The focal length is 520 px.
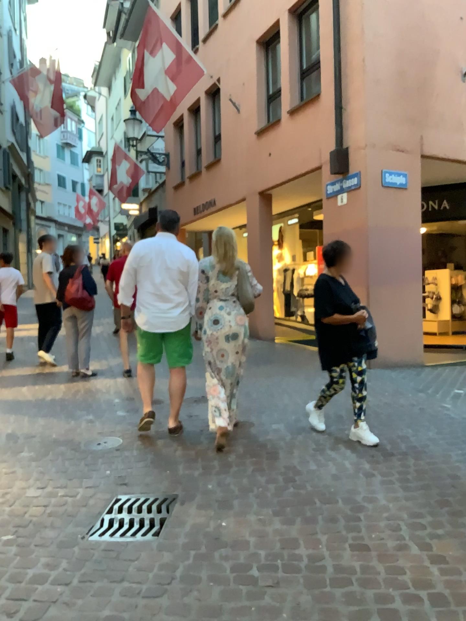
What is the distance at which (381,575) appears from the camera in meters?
2.16

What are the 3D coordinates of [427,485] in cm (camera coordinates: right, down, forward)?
(112, 104, 299)

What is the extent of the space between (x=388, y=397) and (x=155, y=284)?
2399 millimetres

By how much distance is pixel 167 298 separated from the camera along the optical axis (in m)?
4.00

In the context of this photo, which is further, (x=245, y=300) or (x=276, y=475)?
(x=245, y=300)

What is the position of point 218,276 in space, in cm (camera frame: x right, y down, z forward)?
(-11, -21, 407)

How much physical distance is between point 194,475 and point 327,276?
5.52 feet

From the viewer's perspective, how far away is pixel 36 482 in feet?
10.4

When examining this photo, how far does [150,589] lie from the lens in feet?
6.94

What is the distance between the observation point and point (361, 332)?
381cm

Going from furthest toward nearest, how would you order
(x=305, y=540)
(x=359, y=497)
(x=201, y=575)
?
(x=359, y=497) > (x=305, y=540) > (x=201, y=575)

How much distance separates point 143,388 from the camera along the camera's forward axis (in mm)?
4137

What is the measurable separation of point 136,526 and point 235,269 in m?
2.07

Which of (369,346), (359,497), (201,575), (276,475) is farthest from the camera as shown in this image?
(369,346)

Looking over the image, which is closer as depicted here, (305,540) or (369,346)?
(305,540)

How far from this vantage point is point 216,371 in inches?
158

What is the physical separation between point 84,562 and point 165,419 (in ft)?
5.97

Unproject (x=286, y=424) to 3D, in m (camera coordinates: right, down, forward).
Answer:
(0.44, 0.97, 4.20)

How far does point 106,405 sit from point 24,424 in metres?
0.80

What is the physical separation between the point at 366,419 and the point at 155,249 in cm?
216

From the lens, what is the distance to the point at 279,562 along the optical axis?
89.3 inches

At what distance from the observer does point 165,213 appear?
13.6 feet

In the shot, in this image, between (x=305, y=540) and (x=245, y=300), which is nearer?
(x=305, y=540)
